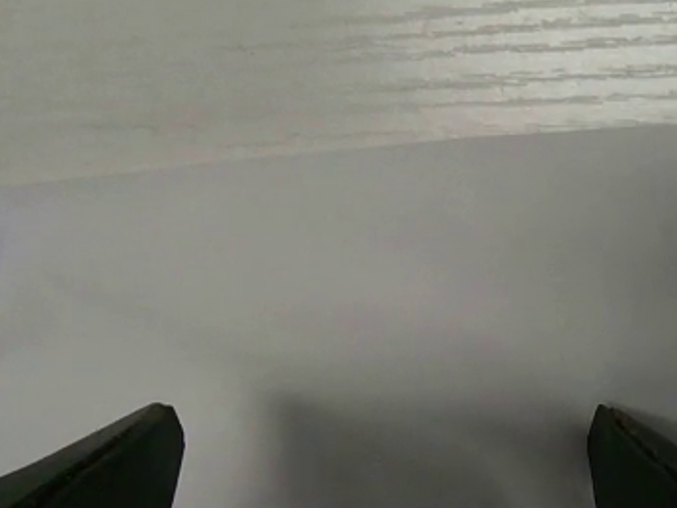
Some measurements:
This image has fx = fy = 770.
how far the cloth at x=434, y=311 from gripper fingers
2.8 centimeters

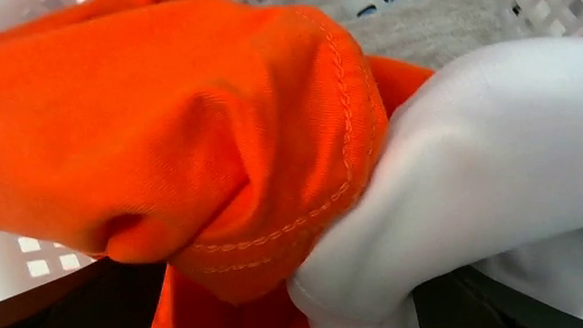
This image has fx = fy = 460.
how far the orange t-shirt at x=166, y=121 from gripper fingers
7.4 centimeters

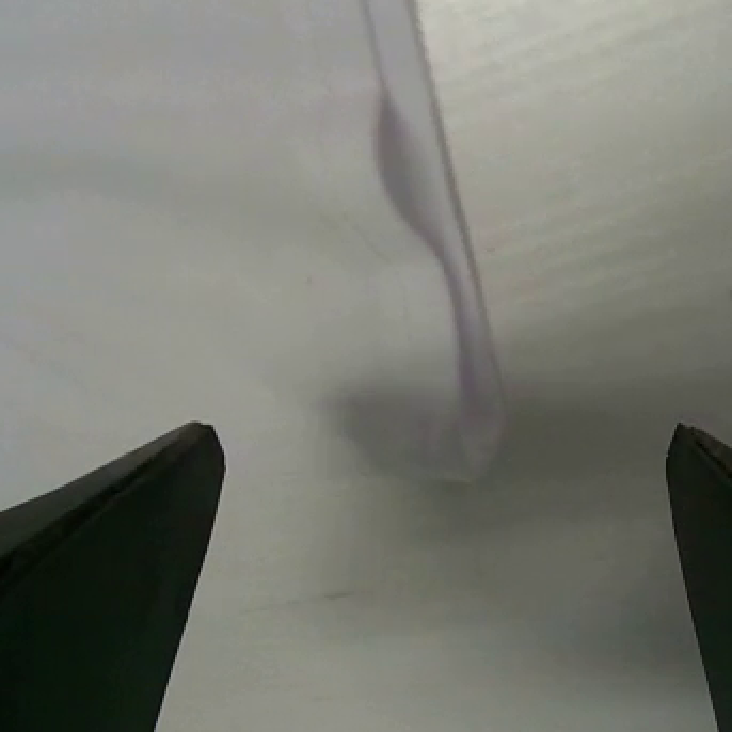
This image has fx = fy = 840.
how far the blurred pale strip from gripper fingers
5.4 centimeters

